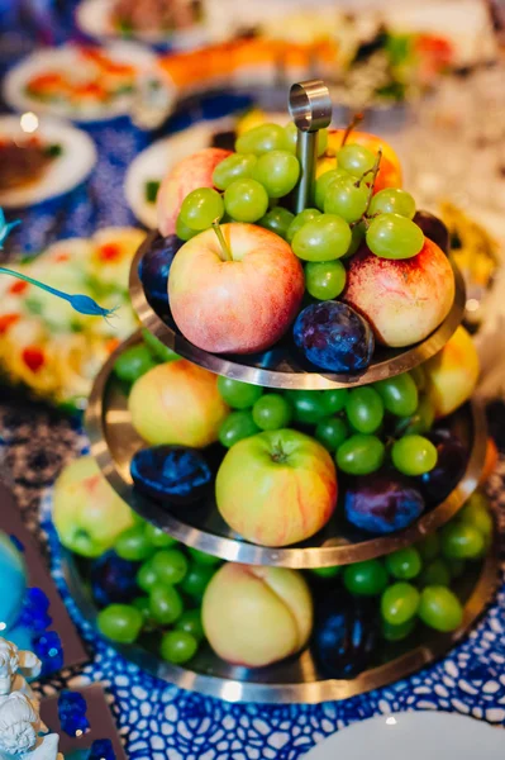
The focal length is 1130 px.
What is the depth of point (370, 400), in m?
0.651
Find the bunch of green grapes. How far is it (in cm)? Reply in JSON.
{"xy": [318, 224], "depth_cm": 59.2}
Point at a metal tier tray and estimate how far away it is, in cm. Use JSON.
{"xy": [299, 668], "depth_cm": 70.6}
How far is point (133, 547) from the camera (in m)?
0.721
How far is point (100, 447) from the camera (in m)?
0.713
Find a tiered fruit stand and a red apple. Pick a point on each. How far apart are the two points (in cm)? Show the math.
Tiered fruit stand: pixel (298, 556), depth: about 64.1 cm
Red apple: pixel (236, 289), depth: about 59.2 cm
Gap in the image plane: about 15.2 cm
Depth gap = 64.1 - 59.2 = 4.9 cm
Total distance = sqrt(gap in the image plane^2 + depth gap^2) = sqrt(15.2^2 + 4.9^2) = 16.0 cm
